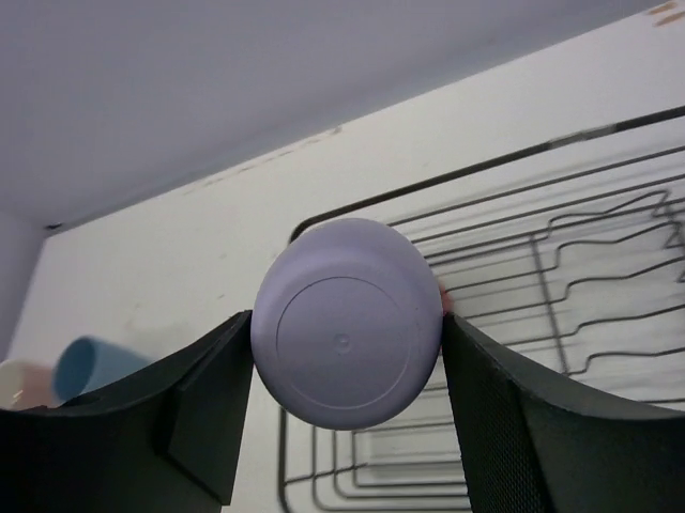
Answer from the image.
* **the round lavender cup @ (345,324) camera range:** 11.5 centimetres
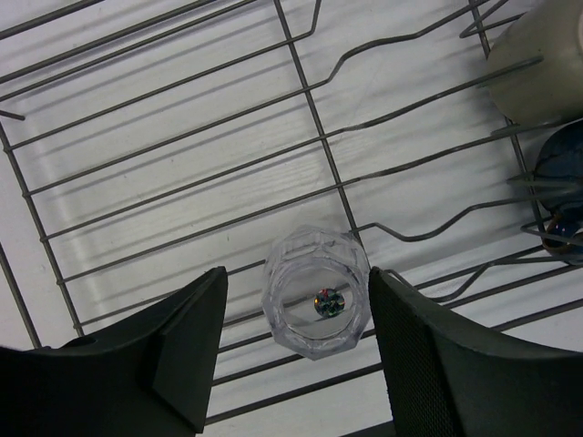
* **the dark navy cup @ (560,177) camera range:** 19.5 centimetres
